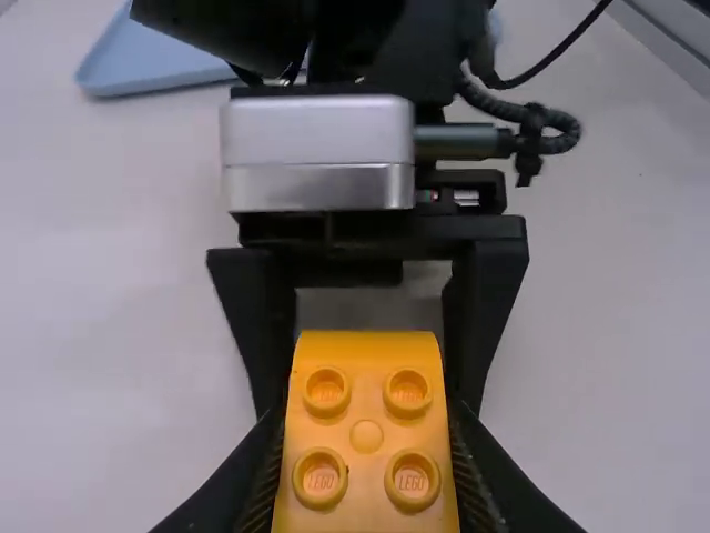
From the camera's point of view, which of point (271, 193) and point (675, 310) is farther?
point (675, 310)

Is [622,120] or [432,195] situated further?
[622,120]

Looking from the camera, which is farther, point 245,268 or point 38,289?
point 38,289

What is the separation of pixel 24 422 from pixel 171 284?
0.087 metres

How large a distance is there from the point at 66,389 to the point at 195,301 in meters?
0.069

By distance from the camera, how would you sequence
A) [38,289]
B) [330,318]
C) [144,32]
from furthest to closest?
[144,32], [38,289], [330,318]

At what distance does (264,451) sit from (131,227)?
0.239m

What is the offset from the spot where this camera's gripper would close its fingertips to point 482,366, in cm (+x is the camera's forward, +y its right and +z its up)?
(5.0, 3.9, 0.2)

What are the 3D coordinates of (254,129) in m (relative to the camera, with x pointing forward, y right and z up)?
(0.092, -0.023, 0.030)

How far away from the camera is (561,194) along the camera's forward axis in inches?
10.02

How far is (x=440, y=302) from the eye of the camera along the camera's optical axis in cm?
21.3

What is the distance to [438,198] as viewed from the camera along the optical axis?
0.485 ft

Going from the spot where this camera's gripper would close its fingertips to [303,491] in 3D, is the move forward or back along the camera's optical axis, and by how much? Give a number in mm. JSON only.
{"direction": "back", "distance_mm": 19}

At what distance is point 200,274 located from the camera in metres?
0.235

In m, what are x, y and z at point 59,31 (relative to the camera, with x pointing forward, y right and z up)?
(0.477, -0.339, 0.265)

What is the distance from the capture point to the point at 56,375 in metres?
0.203

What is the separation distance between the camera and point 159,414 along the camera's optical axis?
0.187 m

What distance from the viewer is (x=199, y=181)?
0.946ft

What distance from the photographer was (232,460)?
0.221 ft

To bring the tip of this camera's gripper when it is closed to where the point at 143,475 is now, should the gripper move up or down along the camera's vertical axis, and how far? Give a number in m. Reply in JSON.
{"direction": "down", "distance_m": 0.047}

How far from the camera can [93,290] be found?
0.234 m

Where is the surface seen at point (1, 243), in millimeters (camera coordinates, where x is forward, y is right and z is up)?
(265, -224, 17)

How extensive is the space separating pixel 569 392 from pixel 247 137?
16.2 centimetres

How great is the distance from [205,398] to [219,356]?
20mm

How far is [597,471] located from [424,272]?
0.372ft

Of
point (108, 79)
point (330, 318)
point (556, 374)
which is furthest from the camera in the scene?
point (108, 79)

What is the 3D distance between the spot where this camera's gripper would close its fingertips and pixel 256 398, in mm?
65
